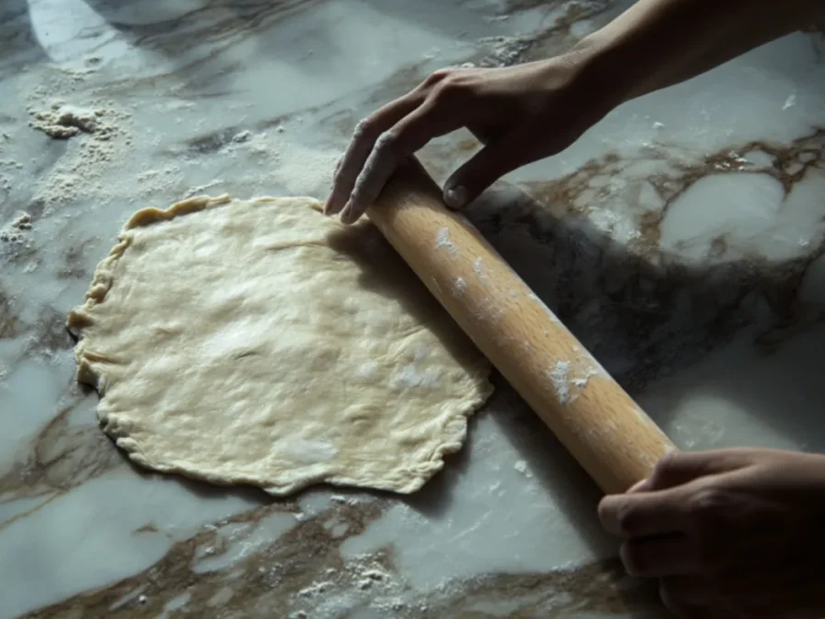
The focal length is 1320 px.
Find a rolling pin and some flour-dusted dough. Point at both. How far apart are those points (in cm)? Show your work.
Rolling pin: pixel (519, 333), depth: about 85.2 cm
Flour-dusted dough: pixel (275, 351), depth: about 91.3 cm
Difference in the image plane: about 16.3 cm
Depth difference = 91.3 - 85.2 = 6.1 cm
Distance = sqrt(difference in the image plane^2 + depth difference^2) = sqrt(16.3^2 + 6.1^2) = 17.4 cm
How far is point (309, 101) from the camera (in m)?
1.146
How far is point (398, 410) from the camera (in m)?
0.886
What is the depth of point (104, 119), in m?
1.134
